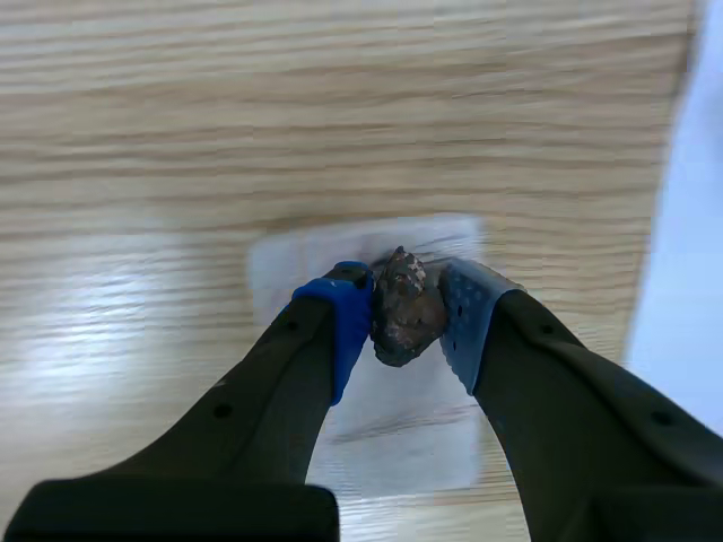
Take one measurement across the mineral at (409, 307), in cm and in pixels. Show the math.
Physical size ≈ 2.3 cm
Opposite edges: (373, 305), (445, 309)
Apparent size = sqrt((445 - 373)^2 + (309 - 305)^2) = 72 px
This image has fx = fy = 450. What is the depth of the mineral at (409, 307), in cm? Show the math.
Distance from the camera = focal length * physical size / apparent size = 450 * 2.3 / 72 = 14.4 cm
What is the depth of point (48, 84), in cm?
11.1
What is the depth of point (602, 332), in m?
0.143
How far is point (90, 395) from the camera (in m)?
0.155
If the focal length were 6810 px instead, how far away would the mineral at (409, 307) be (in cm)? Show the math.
Distance from the camera = focal length * physical size / apparent size = 6810 * 2.3 / 72 = 217.5 cm
